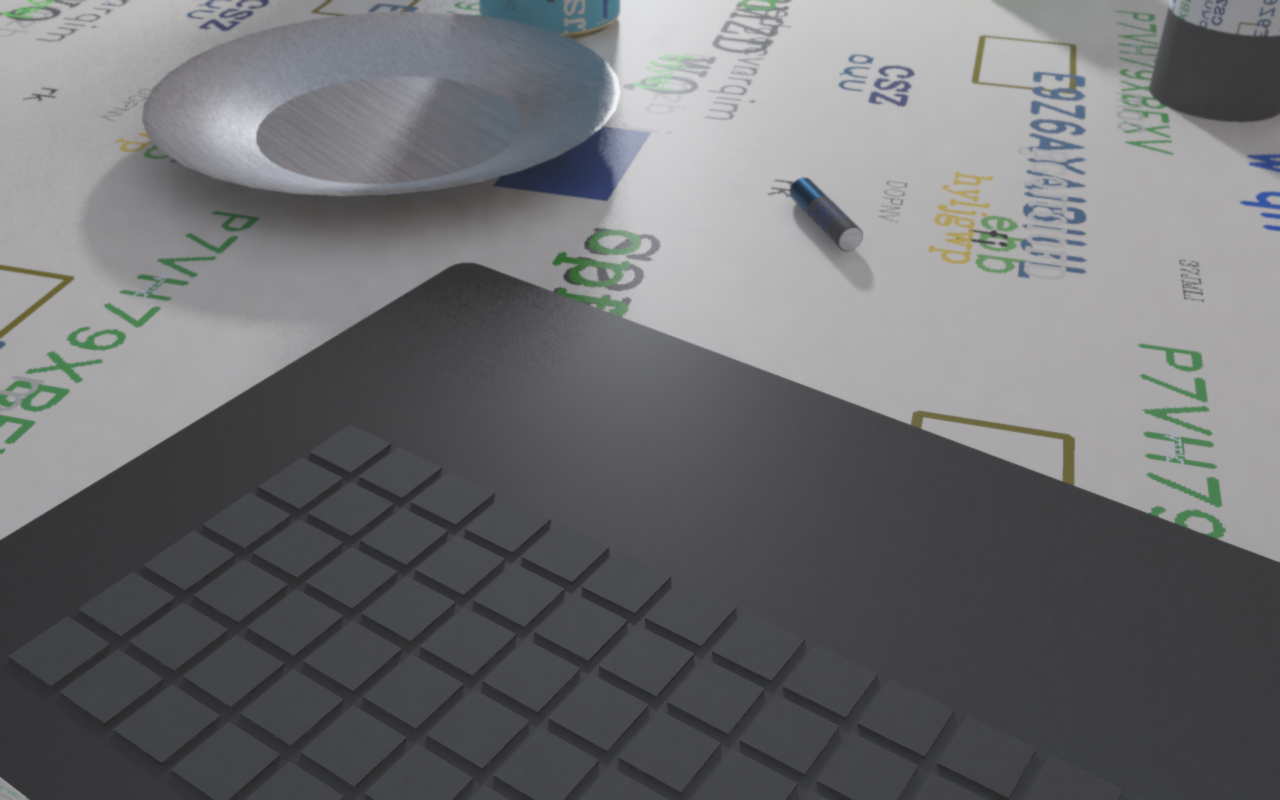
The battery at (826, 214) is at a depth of fifty centimetres.
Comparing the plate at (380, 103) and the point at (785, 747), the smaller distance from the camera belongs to the point at (785, 747).
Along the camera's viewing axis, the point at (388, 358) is forty-one centimetres out.
